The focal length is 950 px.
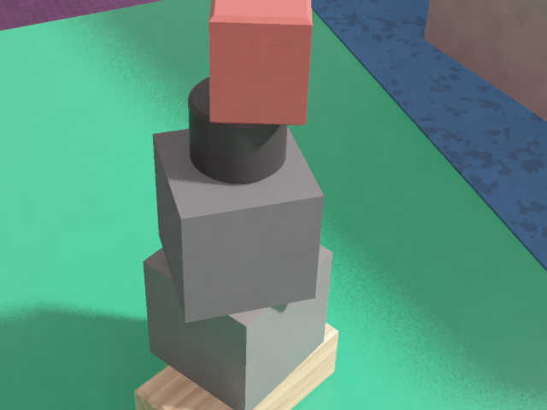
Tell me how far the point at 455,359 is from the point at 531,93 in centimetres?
19.6

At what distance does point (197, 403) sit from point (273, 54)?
0.14 metres

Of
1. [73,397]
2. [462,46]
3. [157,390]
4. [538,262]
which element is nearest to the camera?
[157,390]

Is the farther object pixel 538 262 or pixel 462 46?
pixel 462 46

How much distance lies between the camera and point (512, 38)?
52.0 cm

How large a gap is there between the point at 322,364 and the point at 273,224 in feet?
0.33

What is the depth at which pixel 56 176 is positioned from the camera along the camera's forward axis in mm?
471

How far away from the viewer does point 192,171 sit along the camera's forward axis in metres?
0.29

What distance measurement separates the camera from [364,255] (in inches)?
17.06

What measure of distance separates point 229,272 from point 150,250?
0.15m

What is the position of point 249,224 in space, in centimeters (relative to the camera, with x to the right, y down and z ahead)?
(-0.7, 0.6, 28.1)

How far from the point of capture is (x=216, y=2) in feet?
0.83

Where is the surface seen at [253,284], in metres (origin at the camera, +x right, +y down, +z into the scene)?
(-0.006, 0.025, 0.297)

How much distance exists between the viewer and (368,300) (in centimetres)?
41.1

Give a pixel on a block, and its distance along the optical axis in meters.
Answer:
(259, 61), 0.255 meters

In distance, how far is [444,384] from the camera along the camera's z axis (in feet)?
1.24

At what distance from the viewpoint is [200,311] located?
0.30 m

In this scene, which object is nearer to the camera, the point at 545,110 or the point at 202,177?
the point at 202,177
